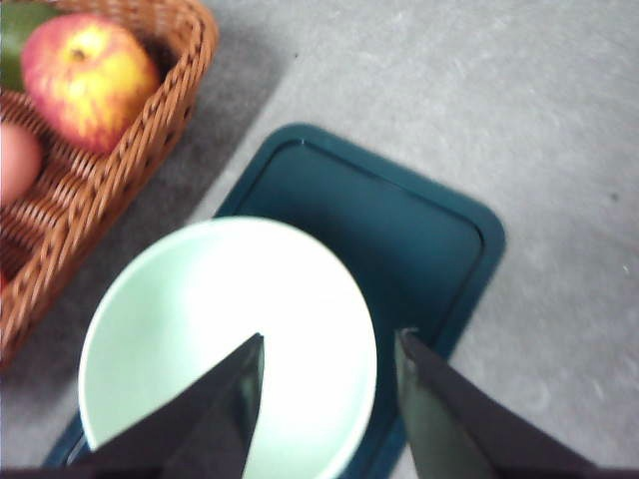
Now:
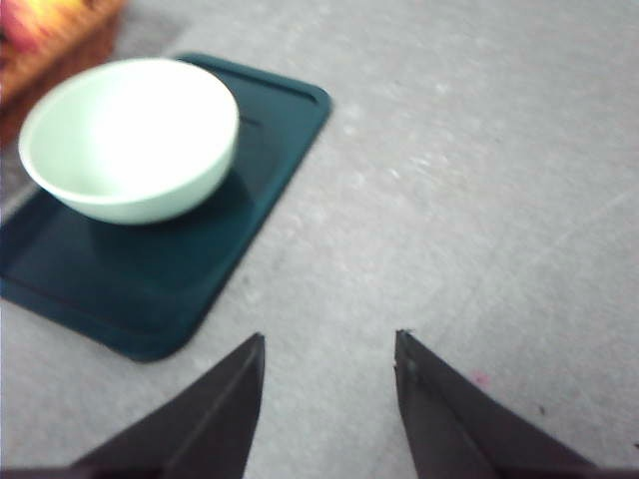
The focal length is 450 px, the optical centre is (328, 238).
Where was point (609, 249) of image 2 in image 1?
out of view
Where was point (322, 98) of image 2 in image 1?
[494, 234]
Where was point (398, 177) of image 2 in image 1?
[604, 399]
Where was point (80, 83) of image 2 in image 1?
[152, 264]
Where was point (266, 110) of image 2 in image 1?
[405, 244]
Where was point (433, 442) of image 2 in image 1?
on the gripper
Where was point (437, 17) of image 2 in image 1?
out of view
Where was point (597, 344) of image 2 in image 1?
out of view
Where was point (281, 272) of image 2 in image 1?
out of view
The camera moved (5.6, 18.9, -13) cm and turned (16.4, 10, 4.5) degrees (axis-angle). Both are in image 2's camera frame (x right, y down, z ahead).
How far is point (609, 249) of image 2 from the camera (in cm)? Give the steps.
Same point in image 1: out of view, so can't triangulate
Depth ≈ 32.2 cm
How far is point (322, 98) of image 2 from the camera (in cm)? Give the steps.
Same point in image 1: (494, 234)
Lens distortion: small
With the camera's turn undone = (494, 234) rotated by (-16.4, -10, -4.5) degrees = (417, 353)
Shift in y = 353 - 98 = 255 px
Pixels from centre = 353 - 238 = 115 px
Depth = (focal length * move down - pixels from centre * move ahead) / shift = (450 * 18.9 - 115 * (-13)) / 255 = (8505 - (-1495)) / 255 = 10000 / 255 = 39.2 cm
